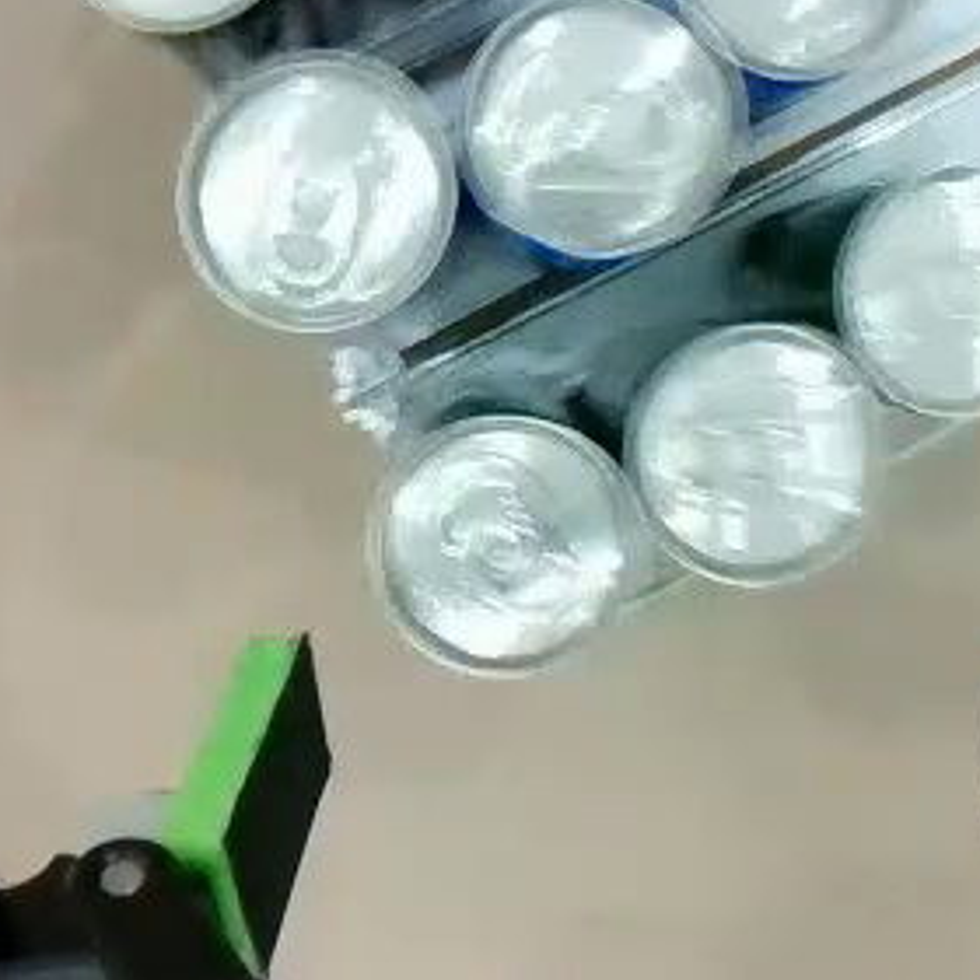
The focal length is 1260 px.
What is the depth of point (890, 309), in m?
0.24
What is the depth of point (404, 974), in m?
0.38
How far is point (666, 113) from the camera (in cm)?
23.6
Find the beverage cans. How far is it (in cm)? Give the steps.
Position in the image: (596, 120)
Endpoints: (466, 181), (738, 68)
Size in the image = √((738 − 466)² + (181 − 68)²) = 295 px
Physical size ≈ 5.6 cm
Depth = focal length × physical size ÷ size in the image = 1260 × 5.6 ÷ 295 = 23.9 cm
